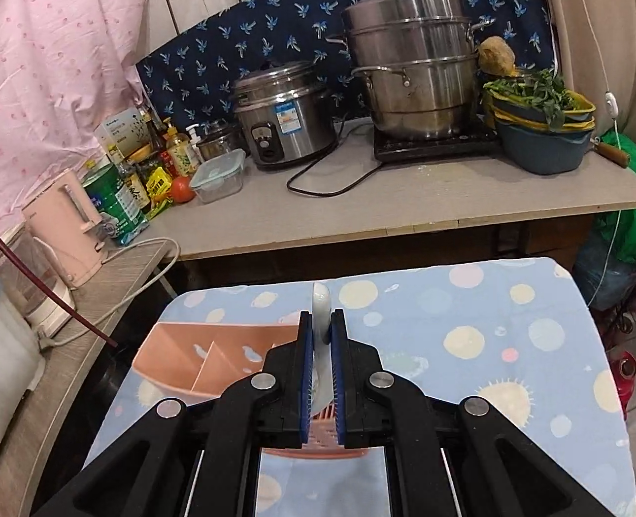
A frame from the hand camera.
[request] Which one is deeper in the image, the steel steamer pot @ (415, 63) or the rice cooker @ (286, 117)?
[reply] the rice cooker
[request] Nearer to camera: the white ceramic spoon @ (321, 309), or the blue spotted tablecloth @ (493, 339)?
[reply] Pretty sure it's the white ceramic spoon.
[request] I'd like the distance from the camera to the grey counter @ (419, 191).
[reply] 52.3 centimetres.
